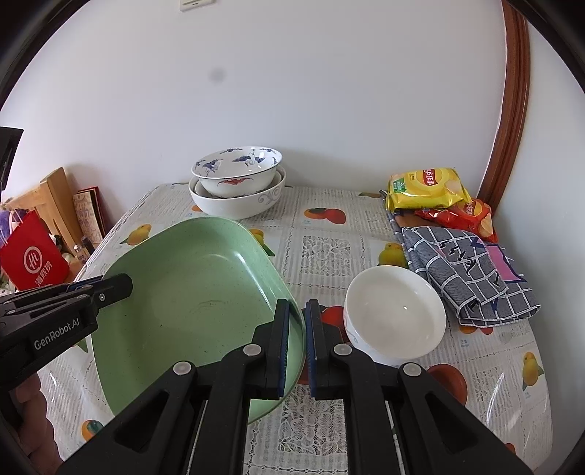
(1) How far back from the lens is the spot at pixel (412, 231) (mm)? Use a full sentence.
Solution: The range from the camera to the spot at pixel (412, 231) is 339 millimetres.
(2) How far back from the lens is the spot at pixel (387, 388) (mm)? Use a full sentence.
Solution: The range from the camera to the spot at pixel (387, 388) is 61 millimetres.
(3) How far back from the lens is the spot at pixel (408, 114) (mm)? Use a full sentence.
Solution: The range from the camera to the spot at pixel (408, 114) is 411 millimetres.
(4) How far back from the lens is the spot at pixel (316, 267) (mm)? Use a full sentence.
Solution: The range from the camera to the spot at pixel (316, 267) is 340 millimetres.
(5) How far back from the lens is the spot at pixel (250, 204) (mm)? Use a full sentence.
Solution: The range from the camera to the spot at pixel (250, 204) is 372 millimetres.
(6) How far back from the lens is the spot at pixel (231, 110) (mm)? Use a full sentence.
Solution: The range from the camera to the spot at pixel (231, 110) is 434 millimetres.
